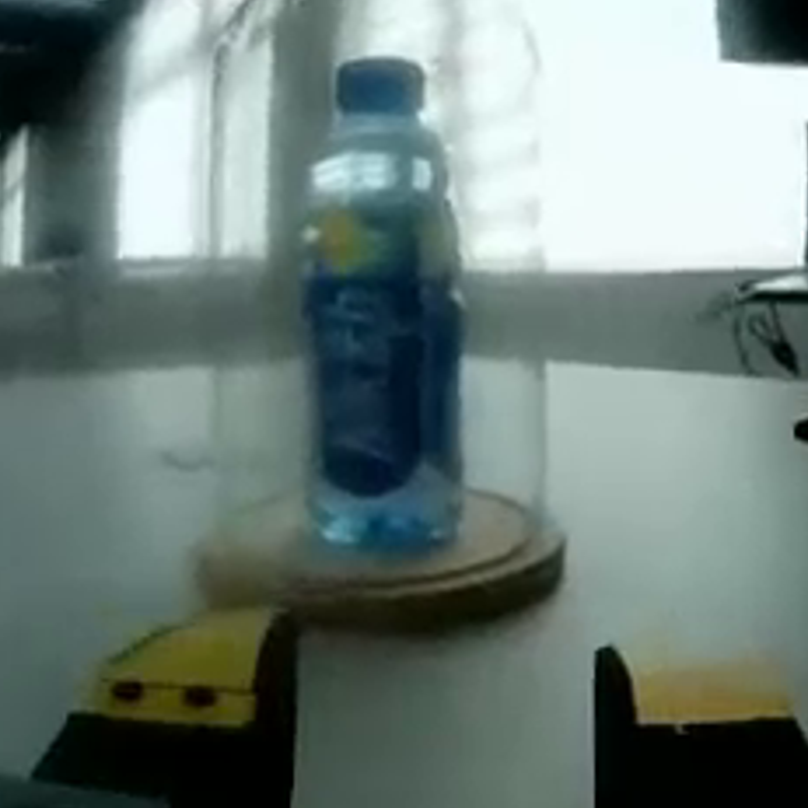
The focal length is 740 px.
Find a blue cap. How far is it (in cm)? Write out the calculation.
Pixel: (376, 82)
Edge pixels: (337, 85), (424, 85)
Apparent size = 424 - 337 = 87 px
True size: about 3.8 cm
Depth = focal length * true size / apparent size = 740 * 3.8 / 87 = 32.3 cm
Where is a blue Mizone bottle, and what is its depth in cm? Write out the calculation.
Pixel: (383, 316)
Edge pixels: (306, 304), (459, 304)
Apparent size = 459 - 306 = 153 px
True size: about 6.4 cm
Depth = focal length * true size / apparent size = 740 * 6.4 / 153 = 31.0 cm
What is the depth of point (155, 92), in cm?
370.0
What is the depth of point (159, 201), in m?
3.581
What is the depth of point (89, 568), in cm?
30.2
